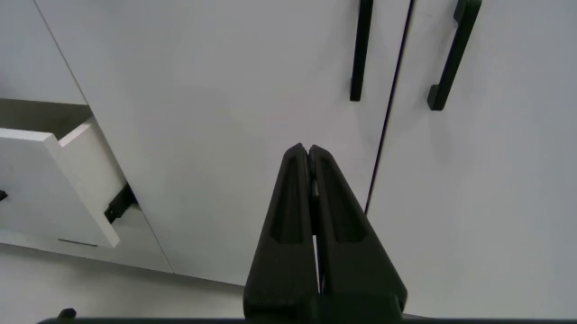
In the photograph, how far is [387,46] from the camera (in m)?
0.273

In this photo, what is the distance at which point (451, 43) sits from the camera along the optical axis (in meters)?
0.260

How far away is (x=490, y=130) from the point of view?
0.306 metres

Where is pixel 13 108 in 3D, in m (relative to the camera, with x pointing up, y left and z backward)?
(0.085, 0.413, -0.437)

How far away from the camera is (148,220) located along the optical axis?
21.29 inches

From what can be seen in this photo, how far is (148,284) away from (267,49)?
69.6 cm

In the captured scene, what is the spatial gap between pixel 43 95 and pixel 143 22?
21.1cm

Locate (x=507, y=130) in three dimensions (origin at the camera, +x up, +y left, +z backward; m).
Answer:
(0.035, -0.225, -0.303)

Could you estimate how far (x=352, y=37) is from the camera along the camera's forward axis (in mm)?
273

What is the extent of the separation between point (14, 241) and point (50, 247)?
109 mm

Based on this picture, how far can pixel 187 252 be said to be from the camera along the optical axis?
0.588 m

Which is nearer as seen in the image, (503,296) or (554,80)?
(554,80)

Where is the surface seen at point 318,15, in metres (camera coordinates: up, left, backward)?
(0.135, -0.027, -0.266)

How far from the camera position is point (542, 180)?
0.334 meters

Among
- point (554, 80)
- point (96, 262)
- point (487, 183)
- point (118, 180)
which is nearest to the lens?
point (554, 80)

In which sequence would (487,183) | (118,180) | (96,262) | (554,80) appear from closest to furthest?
1. (554,80)
2. (487,183)
3. (118,180)
4. (96,262)

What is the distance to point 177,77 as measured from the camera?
33.7 cm

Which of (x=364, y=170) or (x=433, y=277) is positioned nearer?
(x=364, y=170)

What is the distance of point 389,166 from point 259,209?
0.206 metres

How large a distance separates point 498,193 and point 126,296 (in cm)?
80.6

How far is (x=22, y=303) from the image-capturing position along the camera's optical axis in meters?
0.726

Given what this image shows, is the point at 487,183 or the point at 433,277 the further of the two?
the point at 433,277

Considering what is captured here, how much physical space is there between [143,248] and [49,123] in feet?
0.985
